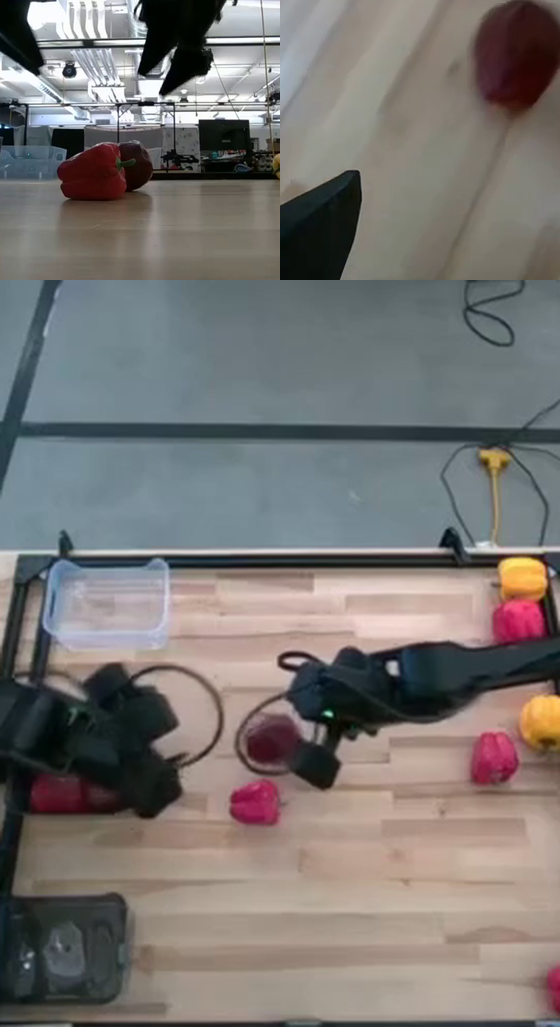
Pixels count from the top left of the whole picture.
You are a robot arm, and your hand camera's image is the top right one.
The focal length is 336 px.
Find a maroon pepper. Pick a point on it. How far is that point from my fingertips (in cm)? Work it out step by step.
Where the fingertips would meet: at (473, 185), depth ≈ 11.0 cm
Maroon pepper: at (519, 52), depth ≈ 24.3 cm
Forward = object depth - fingertip depth = 24.3 - 11.0 = 13.3 cm
Right of the fingertips ≈ 4.6 cm
Down from the fingertips ≈ -7.3 cm
Distance = √(forward² + right² + down²) = √(13.3² + 4.6² + (-7.3)²) = 15.9 cm
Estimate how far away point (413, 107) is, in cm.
31.7
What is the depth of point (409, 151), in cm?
30.5
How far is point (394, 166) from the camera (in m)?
0.30
